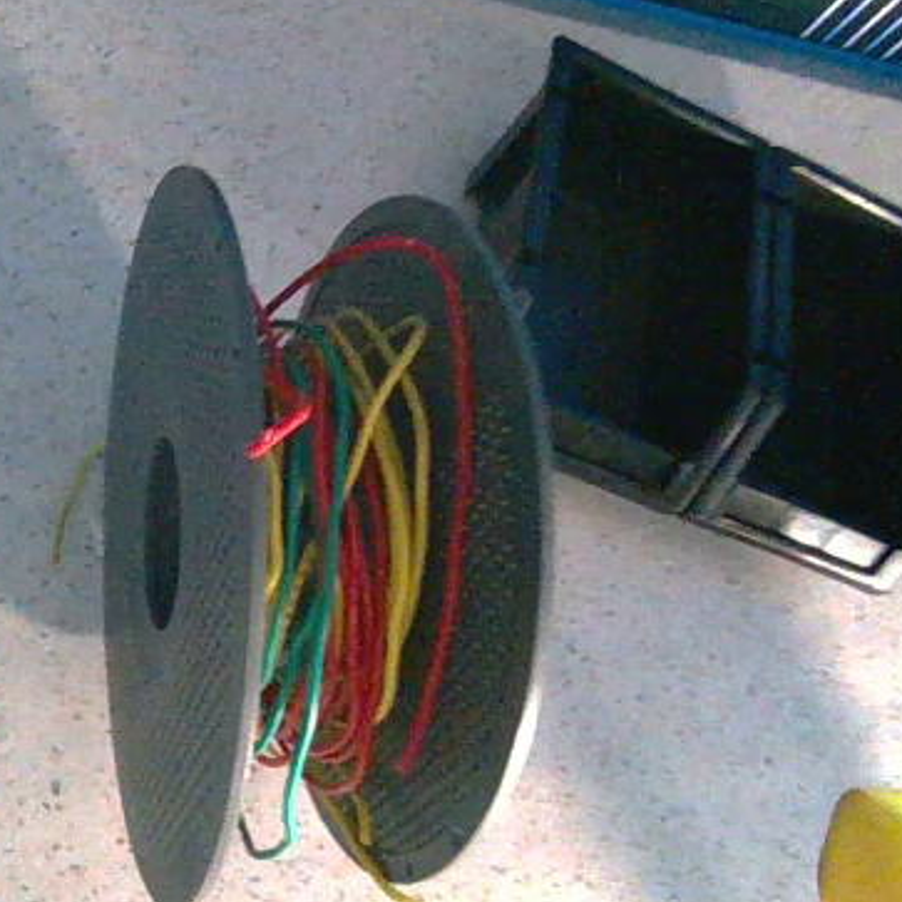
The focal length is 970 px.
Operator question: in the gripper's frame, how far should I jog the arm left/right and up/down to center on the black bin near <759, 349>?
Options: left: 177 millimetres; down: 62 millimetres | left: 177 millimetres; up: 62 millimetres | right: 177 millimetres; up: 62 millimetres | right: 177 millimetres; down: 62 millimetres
right: 177 millimetres; down: 62 millimetres
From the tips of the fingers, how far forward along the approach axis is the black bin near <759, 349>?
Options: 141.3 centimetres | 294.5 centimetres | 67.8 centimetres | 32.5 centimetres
32.5 centimetres
